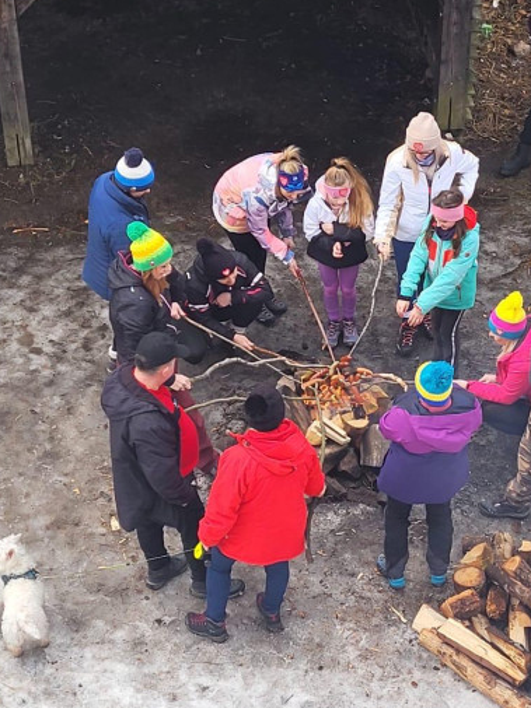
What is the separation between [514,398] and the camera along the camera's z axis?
22.4 feet

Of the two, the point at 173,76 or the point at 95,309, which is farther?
the point at 173,76

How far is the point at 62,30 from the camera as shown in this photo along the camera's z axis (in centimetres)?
1206

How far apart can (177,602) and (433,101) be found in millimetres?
5684

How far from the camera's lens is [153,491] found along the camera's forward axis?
6.10 metres

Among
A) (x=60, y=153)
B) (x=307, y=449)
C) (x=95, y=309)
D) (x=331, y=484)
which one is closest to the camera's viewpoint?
(x=307, y=449)

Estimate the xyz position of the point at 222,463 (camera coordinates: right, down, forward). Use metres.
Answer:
(-0.20, 0.52, 5.64)

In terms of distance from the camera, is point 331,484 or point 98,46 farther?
point 98,46

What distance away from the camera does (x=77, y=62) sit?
38.0ft

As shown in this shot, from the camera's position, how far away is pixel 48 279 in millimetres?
9022

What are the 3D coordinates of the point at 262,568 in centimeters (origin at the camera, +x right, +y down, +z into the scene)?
(-2, 123, 680)

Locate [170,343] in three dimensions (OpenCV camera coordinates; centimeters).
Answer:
(-46, -5, 575)

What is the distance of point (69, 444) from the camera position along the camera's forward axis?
7568mm

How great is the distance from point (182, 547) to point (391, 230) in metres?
2.49

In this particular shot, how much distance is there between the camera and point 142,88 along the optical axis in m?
11.2

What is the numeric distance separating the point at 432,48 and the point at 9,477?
18.5 ft

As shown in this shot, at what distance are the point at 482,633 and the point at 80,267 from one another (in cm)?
444

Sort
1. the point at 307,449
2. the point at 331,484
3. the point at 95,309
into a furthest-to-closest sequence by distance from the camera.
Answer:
the point at 95,309 > the point at 331,484 > the point at 307,449

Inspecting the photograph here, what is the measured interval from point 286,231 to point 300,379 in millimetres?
1191

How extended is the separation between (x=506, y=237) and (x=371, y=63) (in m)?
2.97

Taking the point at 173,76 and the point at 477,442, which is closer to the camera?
the point at 477,442

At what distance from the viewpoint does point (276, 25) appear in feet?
39.2

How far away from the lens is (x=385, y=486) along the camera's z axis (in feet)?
20.3
